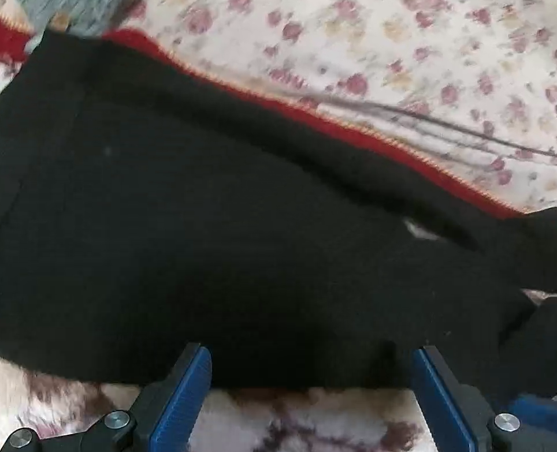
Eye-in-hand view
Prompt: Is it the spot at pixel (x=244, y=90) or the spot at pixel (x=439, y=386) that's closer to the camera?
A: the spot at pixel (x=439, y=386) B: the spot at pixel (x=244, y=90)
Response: A

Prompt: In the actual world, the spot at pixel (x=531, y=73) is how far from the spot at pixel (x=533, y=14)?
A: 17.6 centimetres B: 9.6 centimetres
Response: B

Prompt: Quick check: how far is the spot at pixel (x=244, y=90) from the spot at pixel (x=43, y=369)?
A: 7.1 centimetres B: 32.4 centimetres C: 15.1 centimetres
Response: B

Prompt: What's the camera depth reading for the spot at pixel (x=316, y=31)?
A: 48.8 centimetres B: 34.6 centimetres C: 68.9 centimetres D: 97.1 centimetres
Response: B

